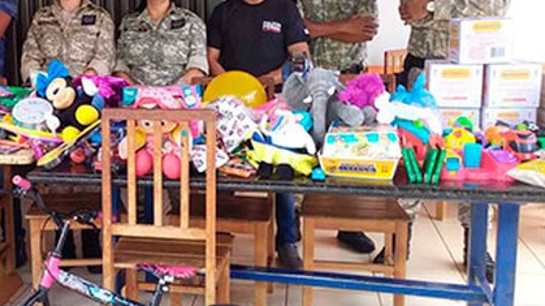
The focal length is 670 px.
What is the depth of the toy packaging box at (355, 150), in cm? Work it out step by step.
Edge pixels: (319, 154), (401, 154)
Real size ≈ 24.4 cm
Apparent size = 401 - 319 = 82 px
Depth = focal length × real size / apparent size = 670 × 24.4 / 82 = 199.4 cm
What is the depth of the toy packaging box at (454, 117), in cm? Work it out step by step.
Edge pixels: (441, 118), (479, 118)
Real size ≈ 15.0 cm
Apparent size = 479 - 441 = 38 px
Depth = focal length × real size / apparent size = 670 × 15.0 / 38 = 264.5 cm
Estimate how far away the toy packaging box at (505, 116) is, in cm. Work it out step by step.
Edge pixels: (481, 117), (537, 117)
Real size ≈ 21.7 cm
Apparent size = 537 - 481 = 56 px
Depth = focal length × real size / apparent size = 670 × 21.7 / 56 = 259.6 cm
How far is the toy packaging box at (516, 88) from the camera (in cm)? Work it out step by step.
Edge pixels: (483, 85), (542, 85)
Real size ≈ 22.4 cm
Apparent size = 542 - 483 = 59 px
Depth = focal length × real size / apparent size = 670 × 22.4 / 59 = 254.4 cm
